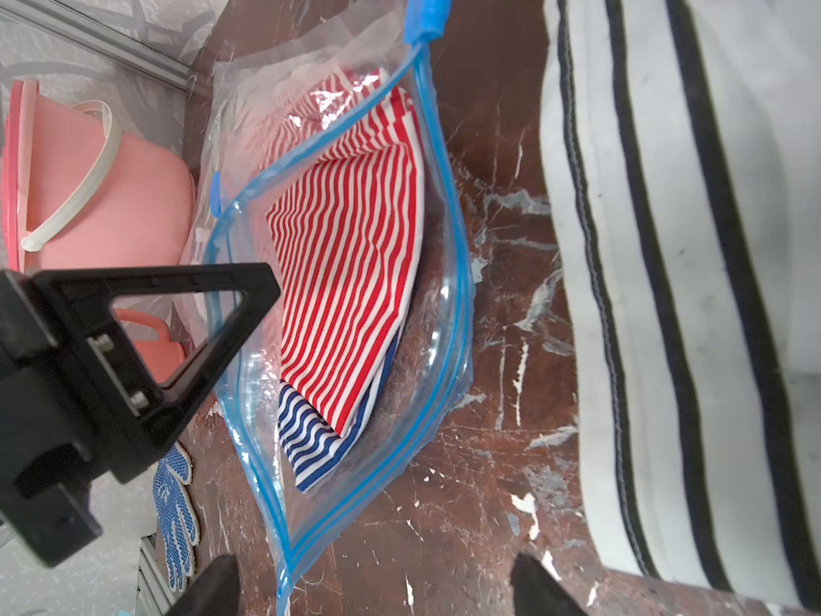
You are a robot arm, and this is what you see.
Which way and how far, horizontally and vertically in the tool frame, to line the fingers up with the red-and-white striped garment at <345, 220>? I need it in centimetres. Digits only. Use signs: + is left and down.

(1.7, -4.1)

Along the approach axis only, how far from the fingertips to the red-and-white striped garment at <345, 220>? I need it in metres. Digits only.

0.194

